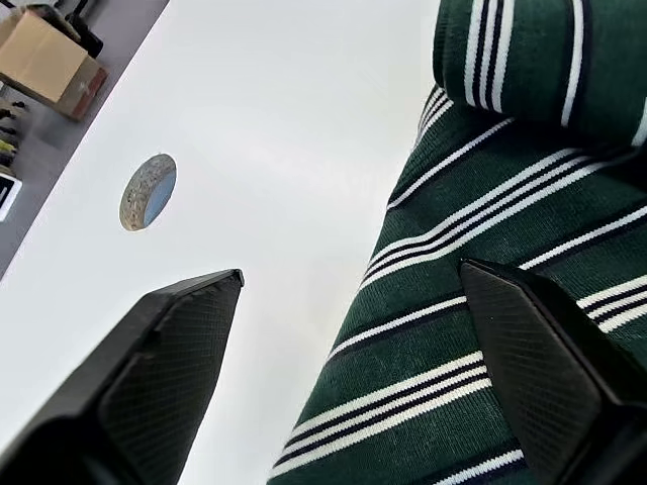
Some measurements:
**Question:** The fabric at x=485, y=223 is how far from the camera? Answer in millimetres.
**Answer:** Roughly 108 millimetres from the viewpoint.

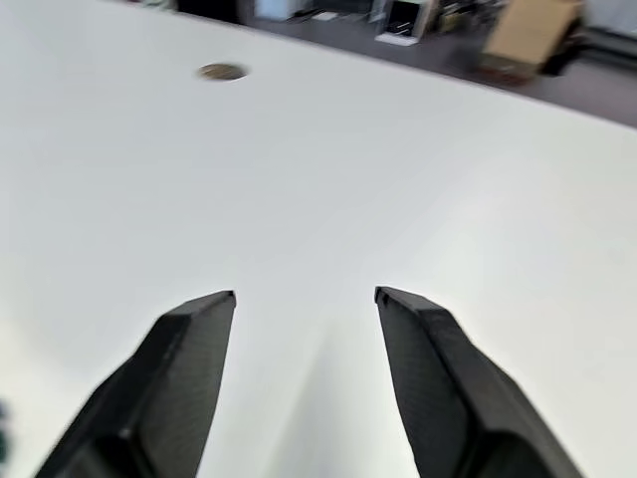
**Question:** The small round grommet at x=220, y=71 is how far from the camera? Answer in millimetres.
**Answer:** Roughly 341 millimetres from the viewpoint.

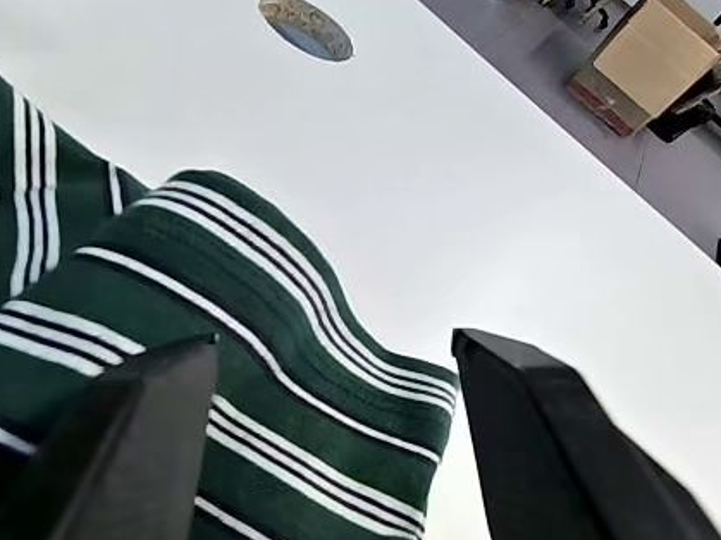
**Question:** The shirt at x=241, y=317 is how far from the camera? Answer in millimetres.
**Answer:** Roughly 120 millimetres from the viewpoint.

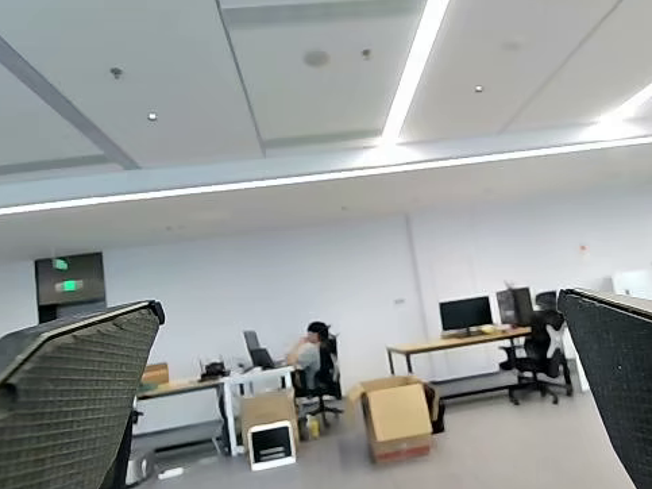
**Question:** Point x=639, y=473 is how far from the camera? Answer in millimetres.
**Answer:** Roughly 68 millimetres from the viewpoint.

